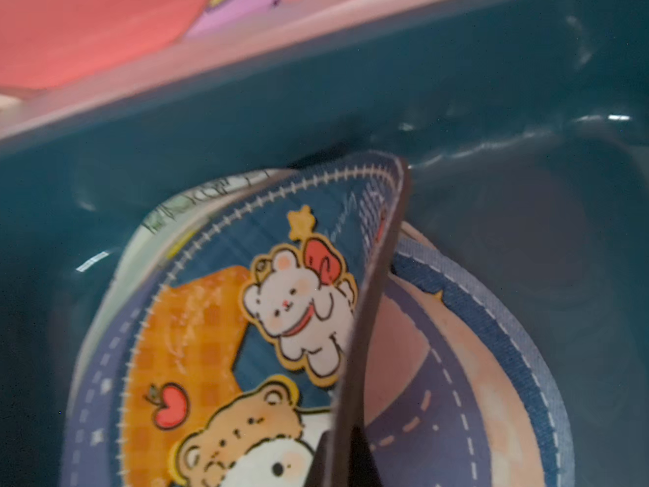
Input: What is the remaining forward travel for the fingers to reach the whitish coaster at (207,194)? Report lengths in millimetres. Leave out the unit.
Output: 88
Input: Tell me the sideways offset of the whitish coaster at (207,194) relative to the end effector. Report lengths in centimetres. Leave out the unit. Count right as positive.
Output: -6.7
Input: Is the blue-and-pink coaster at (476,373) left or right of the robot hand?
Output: right
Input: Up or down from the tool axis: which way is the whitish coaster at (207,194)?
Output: up
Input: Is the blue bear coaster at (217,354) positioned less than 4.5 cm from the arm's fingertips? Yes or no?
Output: no
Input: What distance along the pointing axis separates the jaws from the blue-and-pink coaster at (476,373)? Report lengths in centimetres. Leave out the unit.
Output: 2.9
